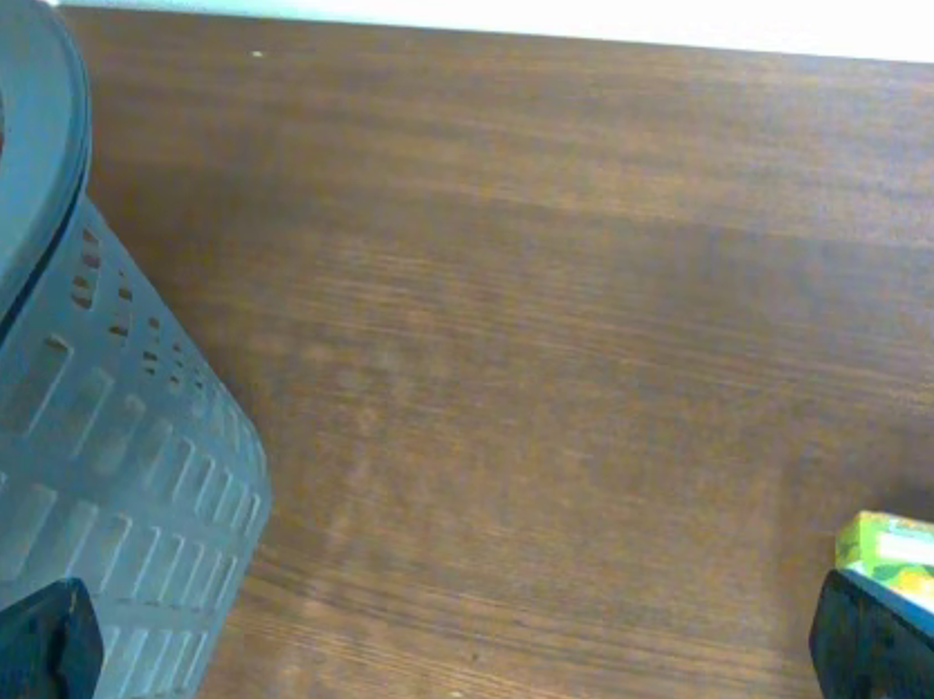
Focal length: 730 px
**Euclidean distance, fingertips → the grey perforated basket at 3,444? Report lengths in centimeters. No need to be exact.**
About 14 cm

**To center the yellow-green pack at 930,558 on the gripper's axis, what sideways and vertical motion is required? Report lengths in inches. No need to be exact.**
8 in to the right; 6 in down

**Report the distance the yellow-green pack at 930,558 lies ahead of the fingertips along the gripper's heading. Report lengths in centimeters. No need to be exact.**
About 18 cm

